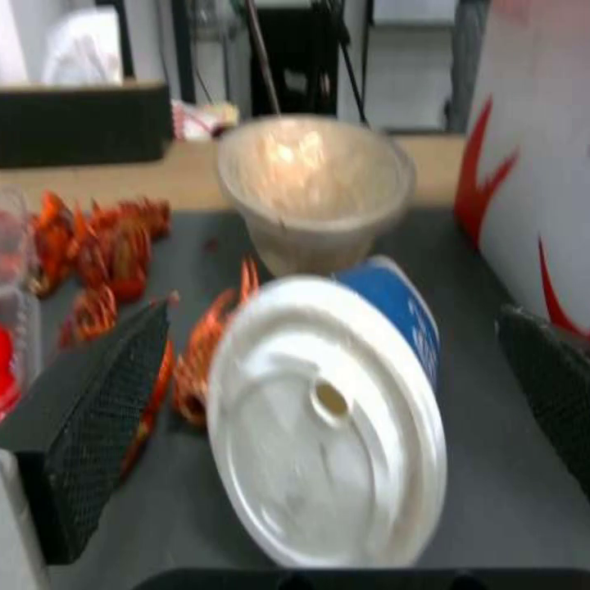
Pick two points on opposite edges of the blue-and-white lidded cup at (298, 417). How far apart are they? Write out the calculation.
Real span ≈ 8.2 cm
Edges: (208, 423), (438, 408)
Apparent span = sqrt((438 - 208)^2 + (423 - 408)^2) = 230 px
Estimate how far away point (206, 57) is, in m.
1.556
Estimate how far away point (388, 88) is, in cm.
263.1
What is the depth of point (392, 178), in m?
0.308
